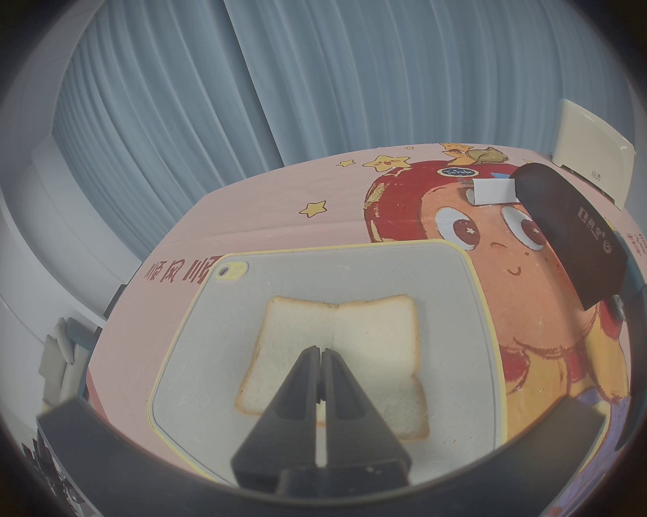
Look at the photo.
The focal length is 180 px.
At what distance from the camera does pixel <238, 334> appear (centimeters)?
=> About 12.4 cm.
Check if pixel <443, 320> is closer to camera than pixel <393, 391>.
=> nope
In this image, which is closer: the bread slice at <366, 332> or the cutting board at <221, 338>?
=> The nearer one is the bread slice.
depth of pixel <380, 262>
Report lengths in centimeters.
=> The depth is 13.6 cm.
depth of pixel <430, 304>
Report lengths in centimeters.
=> About 10.2 cm from the camera.
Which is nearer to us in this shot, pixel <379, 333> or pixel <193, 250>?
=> It's pixel <379, 333>.
